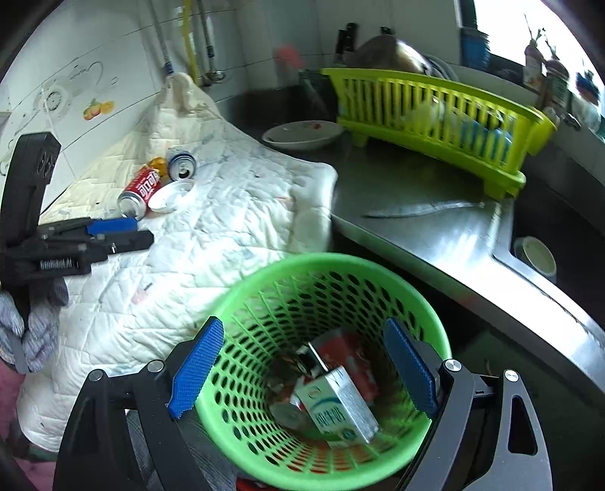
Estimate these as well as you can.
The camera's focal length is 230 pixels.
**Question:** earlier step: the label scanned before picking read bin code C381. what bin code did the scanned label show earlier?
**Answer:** the scanned label showed bin code C381.

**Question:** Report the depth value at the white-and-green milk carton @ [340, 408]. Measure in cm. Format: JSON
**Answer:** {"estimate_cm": 23.5}

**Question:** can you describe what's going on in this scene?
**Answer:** it's a kitchen counter with a metal sink area and white tiled walls, with a white quilted cloth on the left holding a couple of drink cans. a round green basket with a carton and other packaging inside is in front, between two dark gripper fingers with blue pads. another gripper is visible at the left edge.

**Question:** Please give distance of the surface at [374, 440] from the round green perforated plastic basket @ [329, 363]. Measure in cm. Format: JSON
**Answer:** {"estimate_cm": 12.5}

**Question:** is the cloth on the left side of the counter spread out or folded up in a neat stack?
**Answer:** spread out

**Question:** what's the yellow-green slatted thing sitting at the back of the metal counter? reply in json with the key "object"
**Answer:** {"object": "dish rack"}

